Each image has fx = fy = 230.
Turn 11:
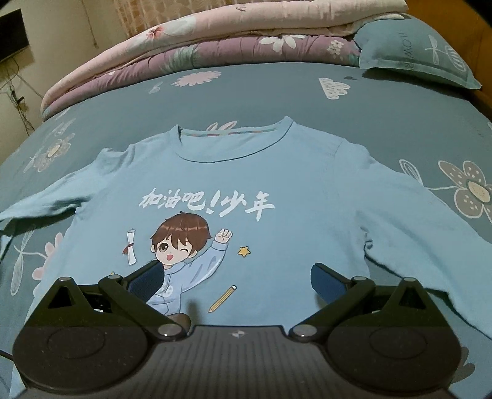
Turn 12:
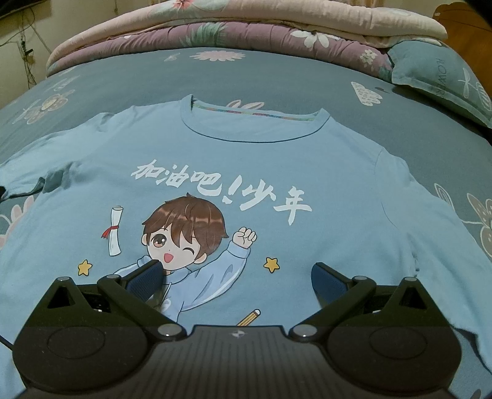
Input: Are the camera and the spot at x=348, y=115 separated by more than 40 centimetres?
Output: Nope
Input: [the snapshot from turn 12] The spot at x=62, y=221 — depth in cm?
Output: 16.9 centimetres
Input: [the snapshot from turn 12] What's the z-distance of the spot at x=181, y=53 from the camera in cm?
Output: 55.9 centimetres
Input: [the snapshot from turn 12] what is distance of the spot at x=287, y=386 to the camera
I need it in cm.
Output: 3.7 centimetres
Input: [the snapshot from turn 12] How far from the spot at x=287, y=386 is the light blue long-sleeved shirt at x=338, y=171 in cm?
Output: 20.8 centimetres
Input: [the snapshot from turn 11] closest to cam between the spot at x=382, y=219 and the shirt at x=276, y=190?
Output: The spot at x=382, y=219
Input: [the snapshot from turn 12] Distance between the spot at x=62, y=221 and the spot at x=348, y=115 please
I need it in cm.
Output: 39.1 centimetres
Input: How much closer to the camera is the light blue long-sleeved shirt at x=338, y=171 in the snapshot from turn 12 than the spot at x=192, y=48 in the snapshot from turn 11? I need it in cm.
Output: 43.7 centimetres
